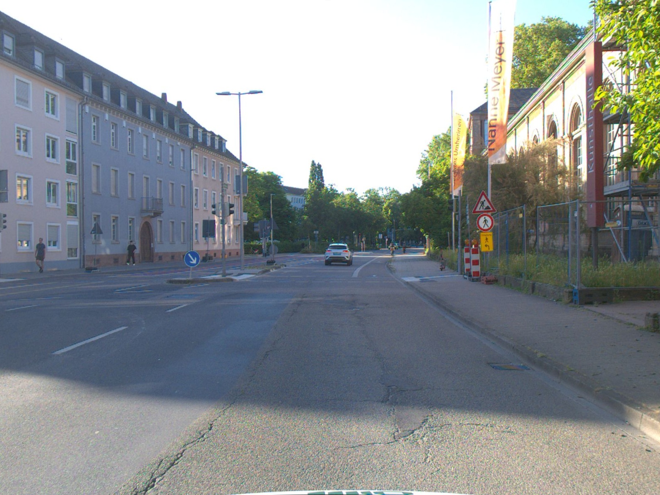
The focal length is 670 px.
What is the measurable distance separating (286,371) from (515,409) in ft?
9.16

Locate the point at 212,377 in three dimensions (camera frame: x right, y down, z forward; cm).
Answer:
(-134, 141, 757)

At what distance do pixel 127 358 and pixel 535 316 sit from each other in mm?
7562

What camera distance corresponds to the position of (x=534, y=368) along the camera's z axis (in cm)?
870

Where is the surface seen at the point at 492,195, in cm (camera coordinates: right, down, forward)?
(674, -205, 2761)

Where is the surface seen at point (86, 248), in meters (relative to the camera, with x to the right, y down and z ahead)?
(-16.82, 0.06, 45.75)

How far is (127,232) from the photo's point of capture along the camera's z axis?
172 feet

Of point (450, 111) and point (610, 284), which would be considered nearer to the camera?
point (610, 284)

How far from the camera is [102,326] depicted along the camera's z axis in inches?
482

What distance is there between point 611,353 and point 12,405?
23.1ft

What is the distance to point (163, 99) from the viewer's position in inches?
2932

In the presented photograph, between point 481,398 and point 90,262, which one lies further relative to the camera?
point 90,262

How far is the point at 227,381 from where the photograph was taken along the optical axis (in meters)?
7.40

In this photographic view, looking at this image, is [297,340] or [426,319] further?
[426,319]

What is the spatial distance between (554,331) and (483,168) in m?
18.0

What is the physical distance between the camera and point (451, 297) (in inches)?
682

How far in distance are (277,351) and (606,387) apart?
178 inches

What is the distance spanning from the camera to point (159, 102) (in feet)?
235

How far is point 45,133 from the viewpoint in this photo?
41103mm

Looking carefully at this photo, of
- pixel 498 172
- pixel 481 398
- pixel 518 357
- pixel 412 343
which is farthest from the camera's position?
pixel 498 172

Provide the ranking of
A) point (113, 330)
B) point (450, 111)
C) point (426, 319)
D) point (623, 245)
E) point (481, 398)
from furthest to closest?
point (450, 111) > point (623, 245) > point (426, 319) > point (113, 330) > point (481, 398)

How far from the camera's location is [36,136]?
40.0 m

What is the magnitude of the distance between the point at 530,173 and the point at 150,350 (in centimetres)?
1994
